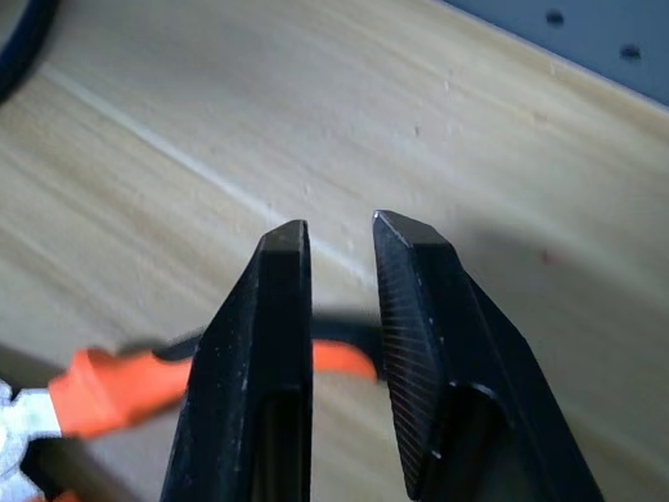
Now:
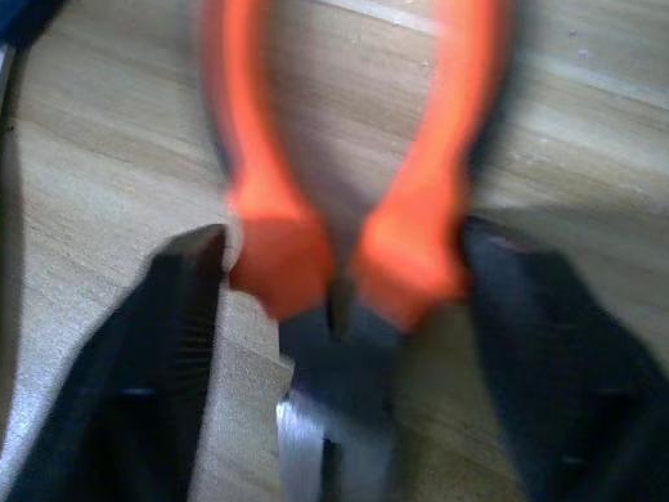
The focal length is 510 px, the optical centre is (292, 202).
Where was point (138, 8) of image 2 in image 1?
[44, 131]
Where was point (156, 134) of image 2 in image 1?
[23, 231]
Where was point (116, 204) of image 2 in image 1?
out of view
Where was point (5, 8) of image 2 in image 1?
out of view
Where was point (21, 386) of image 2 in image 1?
out of view
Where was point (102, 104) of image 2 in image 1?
out of view
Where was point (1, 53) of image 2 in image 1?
out of view
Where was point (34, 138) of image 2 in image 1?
out of view
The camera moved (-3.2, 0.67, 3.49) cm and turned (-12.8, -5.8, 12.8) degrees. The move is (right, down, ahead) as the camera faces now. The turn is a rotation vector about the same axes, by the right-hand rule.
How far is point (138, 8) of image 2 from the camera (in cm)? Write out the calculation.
In image 1: (44, 131)
Lens distortion: small
Without the rotation = (44, 131) rotated by (12.8, 5.8, -12.8) degrees = (73, 69)
Disparity in x = 73 - 138 = -65 px
Pixels from centre = 73 - 292 = -219 px
Depth = (focal length * move right - pixels from centre * move ahead) / disparity = (510 * (-3.2) - (-219) * 3.49) / (-65) = (-1632 - (-764.31)) / (-65) = -867.69 / (-65) = 13.3 cm
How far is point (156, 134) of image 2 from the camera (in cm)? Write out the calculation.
In image 1: (23, 231)
Lens distortion: small
Without the rotation = (23, 231) rotated by (12.8, 5.8, -12.8) degrees = (86, 170)
Disparity in x = 86 - 156 = -70 px
Pixels from centre = 86 - 292 = -206 px
Depth = (focal length * move right - pixels from centre * move ahead) / disparity = (510 * (-3.2) - (-206) * 3.49) / (-70) = (-1632 - (-718.94)) / (-70) = -913.06 / (-70) = 13.0 cm
